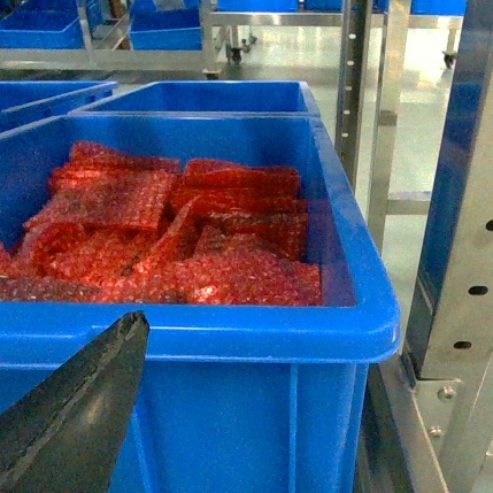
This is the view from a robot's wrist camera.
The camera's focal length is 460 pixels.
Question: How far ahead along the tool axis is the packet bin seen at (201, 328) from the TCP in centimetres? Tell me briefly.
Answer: The packet bin seen at (201, 328) is 5.3 centimeters ahead.

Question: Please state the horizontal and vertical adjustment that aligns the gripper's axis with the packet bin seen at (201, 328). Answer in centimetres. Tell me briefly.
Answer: You'd move 4.2 centimeters left and 4.8 centimeters down.

